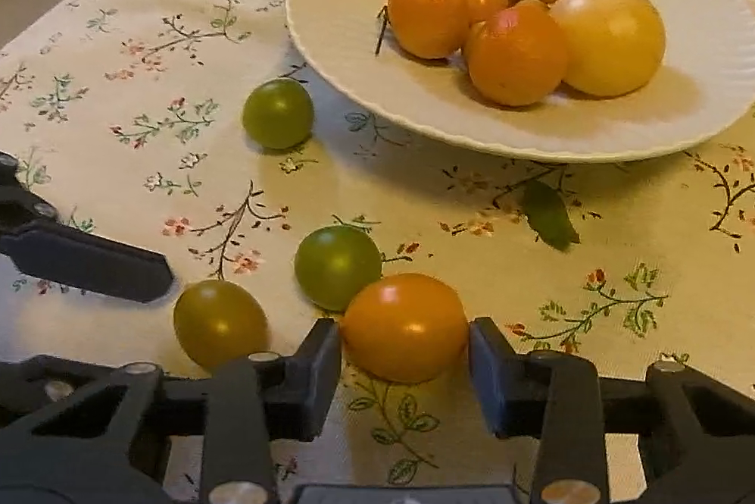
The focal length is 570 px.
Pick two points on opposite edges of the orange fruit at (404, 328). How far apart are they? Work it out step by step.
True span ~ 3.3 cm
Opposite edges: (390, 275), (419, 383)
Span in the image = sqrt((419 - 390)**2 + (383 - 275)**2) = 112 px
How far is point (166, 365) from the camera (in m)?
0.17
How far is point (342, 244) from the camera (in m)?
0.17
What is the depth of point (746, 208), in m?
0.19
